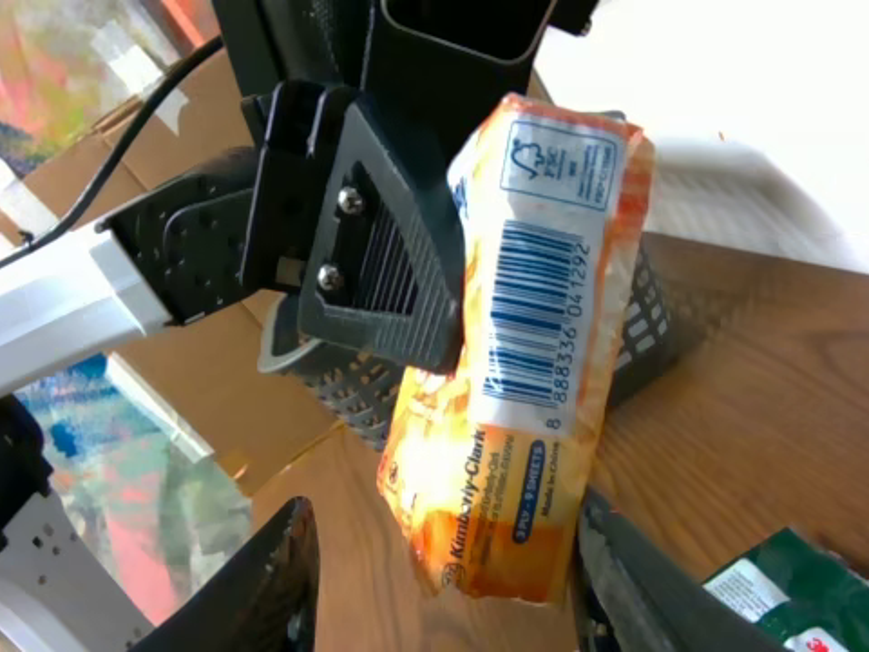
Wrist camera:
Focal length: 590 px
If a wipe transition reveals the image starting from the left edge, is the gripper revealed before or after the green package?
before

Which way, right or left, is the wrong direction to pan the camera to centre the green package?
left

